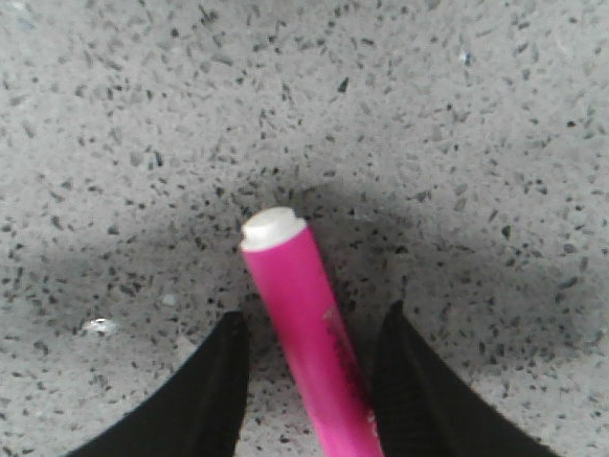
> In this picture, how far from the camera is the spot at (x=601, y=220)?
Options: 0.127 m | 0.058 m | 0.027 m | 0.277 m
0.127 m
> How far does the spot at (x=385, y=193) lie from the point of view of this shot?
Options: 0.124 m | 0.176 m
0.124 m
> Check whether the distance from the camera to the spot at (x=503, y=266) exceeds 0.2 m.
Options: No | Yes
No
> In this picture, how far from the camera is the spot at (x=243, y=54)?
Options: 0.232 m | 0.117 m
0.117 m
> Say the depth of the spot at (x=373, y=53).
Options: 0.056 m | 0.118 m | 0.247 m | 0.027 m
0.118 m
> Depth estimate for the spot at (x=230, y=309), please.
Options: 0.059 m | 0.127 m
0.127 m
